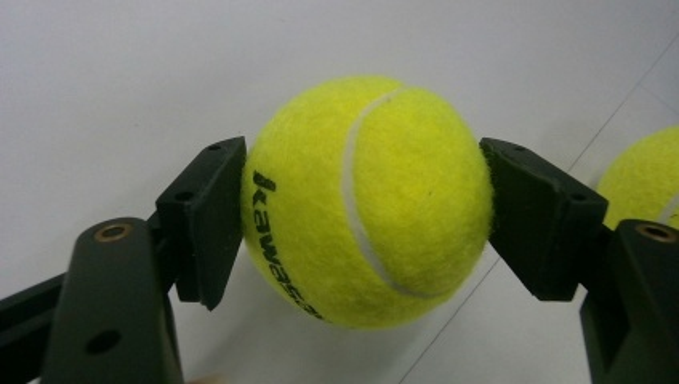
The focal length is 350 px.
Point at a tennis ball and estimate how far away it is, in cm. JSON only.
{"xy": [365, 196], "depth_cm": 7.5}
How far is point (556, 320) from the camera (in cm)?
14.0
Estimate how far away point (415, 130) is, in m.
0.079
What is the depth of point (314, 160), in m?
0.078
